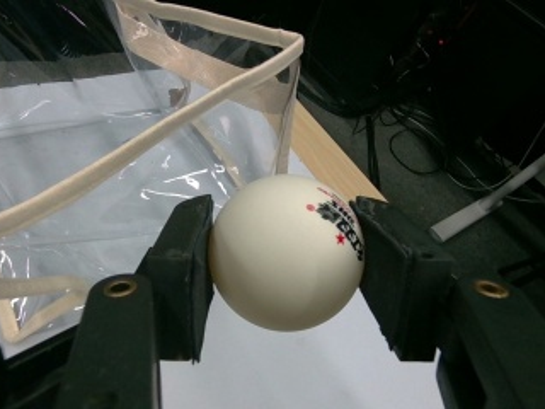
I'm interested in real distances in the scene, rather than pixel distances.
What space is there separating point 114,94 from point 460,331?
447 millimetres

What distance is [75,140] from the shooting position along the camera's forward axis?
1.231 ft

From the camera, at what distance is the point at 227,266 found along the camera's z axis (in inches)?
3.32

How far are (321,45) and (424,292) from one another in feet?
5.080

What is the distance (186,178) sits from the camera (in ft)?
1.285

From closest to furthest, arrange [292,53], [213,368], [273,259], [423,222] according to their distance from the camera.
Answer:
1. [273,259]
2. [292,53]
3. [213,368]
4. [423,222]

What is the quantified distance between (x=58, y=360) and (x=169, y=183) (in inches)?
13.02

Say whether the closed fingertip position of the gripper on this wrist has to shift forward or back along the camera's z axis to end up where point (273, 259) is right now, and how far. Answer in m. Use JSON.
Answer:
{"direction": "back", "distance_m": 0.033}

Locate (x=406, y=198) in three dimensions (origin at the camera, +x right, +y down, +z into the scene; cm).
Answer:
(53.0, -2.4, 150.3)

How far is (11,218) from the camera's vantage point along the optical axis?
12.9cm

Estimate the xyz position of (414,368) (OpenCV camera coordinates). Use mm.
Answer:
(131, 152, 348)

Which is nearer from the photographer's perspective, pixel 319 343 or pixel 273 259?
pixel 273 259

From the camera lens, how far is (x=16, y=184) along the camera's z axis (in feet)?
1.064

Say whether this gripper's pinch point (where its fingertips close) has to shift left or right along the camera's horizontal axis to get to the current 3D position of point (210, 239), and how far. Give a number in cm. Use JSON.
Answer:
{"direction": "left", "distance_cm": 1.8}

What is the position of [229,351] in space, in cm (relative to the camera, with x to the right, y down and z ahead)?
(-3.6, 12.1, 30.2)

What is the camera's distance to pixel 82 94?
0.408 metres

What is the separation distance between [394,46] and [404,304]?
1.573 meters

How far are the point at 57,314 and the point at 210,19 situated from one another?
0.226 m

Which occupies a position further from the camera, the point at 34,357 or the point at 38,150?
the point at 38,150

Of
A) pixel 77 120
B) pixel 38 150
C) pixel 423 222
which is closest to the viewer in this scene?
pixel 38 150

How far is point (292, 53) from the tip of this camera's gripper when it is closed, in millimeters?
144

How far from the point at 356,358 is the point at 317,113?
141.7 cm

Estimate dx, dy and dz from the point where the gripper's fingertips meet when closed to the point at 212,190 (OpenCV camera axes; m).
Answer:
(-0.068, -0.022, 0.281)

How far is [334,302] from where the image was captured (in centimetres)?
8.4

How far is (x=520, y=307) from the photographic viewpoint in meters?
0.064

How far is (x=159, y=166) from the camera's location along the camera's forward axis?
390 millimetres

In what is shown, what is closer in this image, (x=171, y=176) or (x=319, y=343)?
(x=319, y=343)
